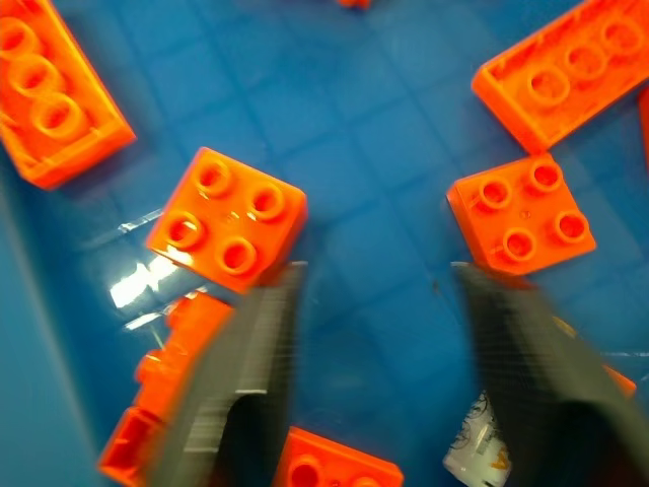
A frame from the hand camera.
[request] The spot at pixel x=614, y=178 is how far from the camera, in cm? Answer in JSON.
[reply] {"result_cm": 13.2}
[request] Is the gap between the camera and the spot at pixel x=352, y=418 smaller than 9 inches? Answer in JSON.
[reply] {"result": true}
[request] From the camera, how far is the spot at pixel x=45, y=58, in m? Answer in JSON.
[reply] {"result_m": 0.125}
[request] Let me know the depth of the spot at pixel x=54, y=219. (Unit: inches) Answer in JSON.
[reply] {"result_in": 4.9}
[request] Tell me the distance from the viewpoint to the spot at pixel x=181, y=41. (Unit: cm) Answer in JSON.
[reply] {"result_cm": 14.2}
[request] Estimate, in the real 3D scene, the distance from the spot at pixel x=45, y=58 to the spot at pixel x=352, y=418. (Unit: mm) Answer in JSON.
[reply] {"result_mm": 146}
